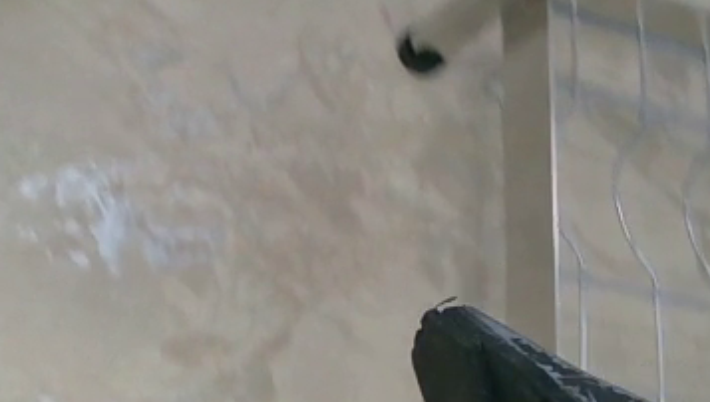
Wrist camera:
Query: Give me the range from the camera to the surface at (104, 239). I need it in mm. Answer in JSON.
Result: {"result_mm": 312}
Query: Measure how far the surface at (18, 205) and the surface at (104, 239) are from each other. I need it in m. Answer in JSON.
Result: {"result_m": 0.034}
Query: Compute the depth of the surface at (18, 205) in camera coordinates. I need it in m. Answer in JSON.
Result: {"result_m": 0.301}
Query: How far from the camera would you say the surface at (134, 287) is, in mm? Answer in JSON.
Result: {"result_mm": 312}
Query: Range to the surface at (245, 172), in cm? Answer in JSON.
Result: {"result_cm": 34.8}
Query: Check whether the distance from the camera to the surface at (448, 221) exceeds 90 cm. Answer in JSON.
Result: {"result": false}
